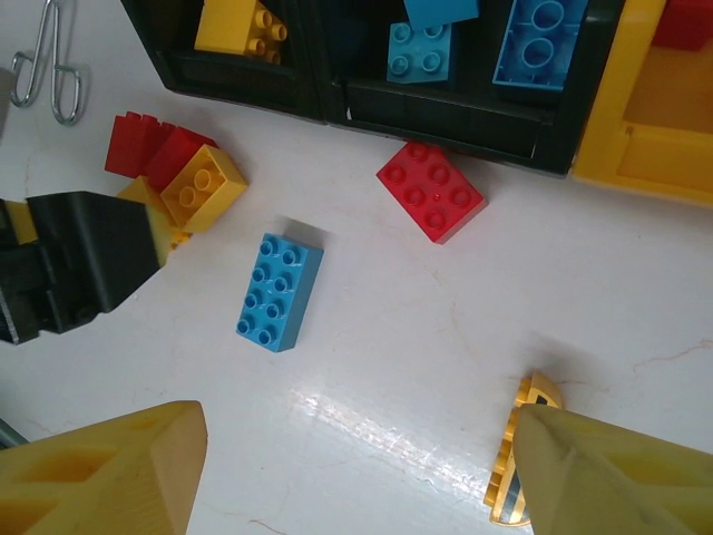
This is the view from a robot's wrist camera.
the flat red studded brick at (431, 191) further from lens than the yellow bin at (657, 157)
yes

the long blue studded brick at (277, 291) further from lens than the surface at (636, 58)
yes

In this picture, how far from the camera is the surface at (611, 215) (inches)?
Its depth is about 7.9 inches.

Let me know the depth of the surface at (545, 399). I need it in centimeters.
Around 18.1 centimeters.

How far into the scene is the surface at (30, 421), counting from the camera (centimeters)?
About 37.9 centimeters.

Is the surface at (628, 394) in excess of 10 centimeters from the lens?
yes

